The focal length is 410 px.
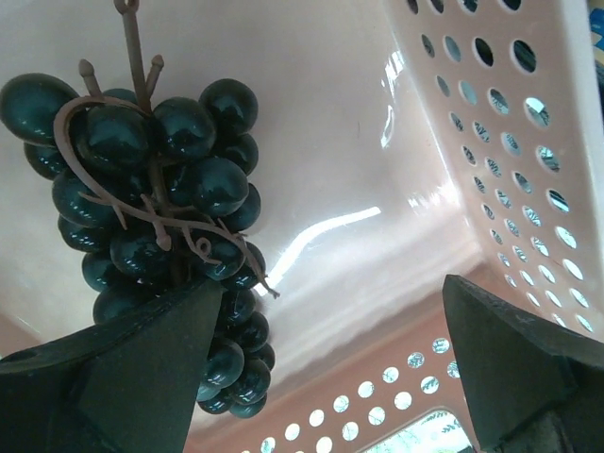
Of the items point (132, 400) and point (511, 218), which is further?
point (511, 218)

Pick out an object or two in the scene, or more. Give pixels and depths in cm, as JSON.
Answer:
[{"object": "pink basket", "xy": [500, 170], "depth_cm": 13.6}]

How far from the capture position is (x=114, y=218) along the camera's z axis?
0.126 metres

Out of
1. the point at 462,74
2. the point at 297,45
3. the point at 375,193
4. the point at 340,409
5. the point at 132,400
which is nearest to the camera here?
the point at 132,400

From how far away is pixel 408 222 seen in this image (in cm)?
18.6

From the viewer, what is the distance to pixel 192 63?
0.143m

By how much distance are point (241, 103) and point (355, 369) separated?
0.484 ft

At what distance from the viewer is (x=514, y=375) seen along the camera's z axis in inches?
3.37

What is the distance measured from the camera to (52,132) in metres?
0.117

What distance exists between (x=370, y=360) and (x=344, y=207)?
0.086 meters

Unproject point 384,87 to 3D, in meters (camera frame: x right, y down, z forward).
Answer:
(0.032, -0.054, 0.156)

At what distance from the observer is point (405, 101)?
160 mm

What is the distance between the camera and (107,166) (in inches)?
4.57

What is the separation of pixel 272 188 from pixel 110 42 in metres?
0.073

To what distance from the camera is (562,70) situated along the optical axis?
0.082 m

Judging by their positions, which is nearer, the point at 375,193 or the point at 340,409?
the point at 375,193

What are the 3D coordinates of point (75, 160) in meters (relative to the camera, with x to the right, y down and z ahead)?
(-0.061, -0.018, 0.116)

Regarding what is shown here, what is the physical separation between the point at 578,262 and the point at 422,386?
0.097m
